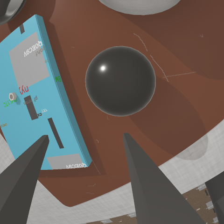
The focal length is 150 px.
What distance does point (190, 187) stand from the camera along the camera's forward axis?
16.4cm

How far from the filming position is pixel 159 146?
0.158 meters

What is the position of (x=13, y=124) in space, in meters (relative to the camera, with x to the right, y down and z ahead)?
(-0.138, 0.018, 0.179)

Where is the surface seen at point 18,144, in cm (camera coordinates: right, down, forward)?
(-13.8, 4.9, 18.8)

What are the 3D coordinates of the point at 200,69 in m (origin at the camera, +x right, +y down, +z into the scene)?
(0.089, -0.042, 0.128)

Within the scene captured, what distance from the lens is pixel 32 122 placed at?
0.170m

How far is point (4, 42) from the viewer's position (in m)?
0.148

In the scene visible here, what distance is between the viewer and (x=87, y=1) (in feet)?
0.427

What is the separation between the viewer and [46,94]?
0.154 metres

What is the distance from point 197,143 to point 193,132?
0.016 meters

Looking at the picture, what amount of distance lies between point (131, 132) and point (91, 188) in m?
0.107

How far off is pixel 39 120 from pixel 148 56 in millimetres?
140

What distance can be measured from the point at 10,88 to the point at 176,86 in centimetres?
19.8

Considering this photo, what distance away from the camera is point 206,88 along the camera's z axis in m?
0.131

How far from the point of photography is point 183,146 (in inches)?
5.99

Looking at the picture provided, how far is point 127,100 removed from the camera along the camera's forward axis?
0.320 feet

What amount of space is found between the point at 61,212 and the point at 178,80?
294 mm

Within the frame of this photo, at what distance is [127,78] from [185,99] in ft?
0.263
